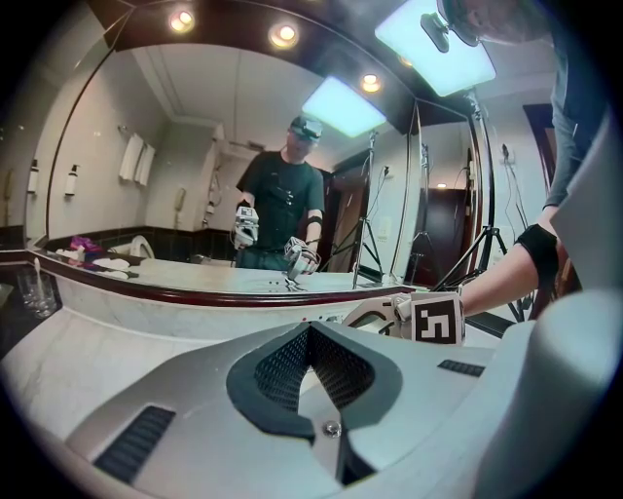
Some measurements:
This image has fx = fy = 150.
Under 400cm from the camera, pixel [248, 151]? (Y/N) Y.
how far away is pixel [248, 151] from pixel [265, 326]
A rough figure will do. Just about 226cm.
What's the camera's distance to pixel [197, 247]? A rough figure will do. Roughly 158cm.
